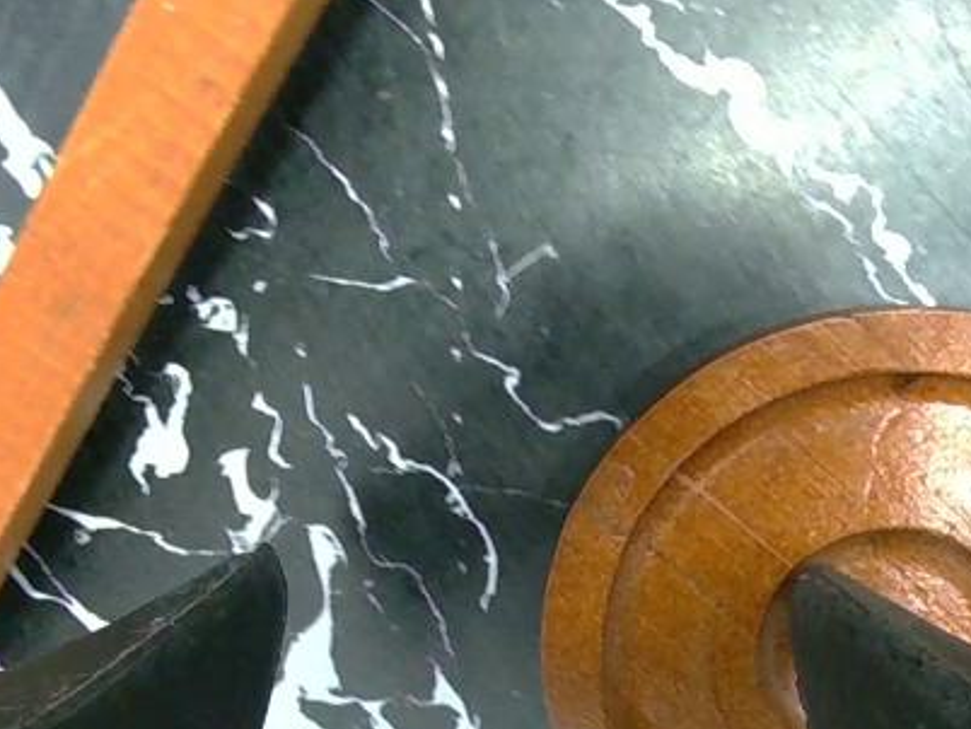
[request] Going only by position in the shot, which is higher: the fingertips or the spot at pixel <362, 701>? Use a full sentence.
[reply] In the shot, the fingertips appear higher than the spot at pixel <362, 701>.
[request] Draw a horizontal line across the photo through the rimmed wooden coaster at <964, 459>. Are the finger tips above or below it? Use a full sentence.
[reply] In the photo, the finger tips are below the rimmed wooden coaster at <964, 459>.
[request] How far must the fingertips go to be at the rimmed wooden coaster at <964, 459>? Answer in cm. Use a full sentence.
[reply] The gap from the gripper tips to the rimmed wooden coaster at <964, 459> is around 6.8 centimeters.
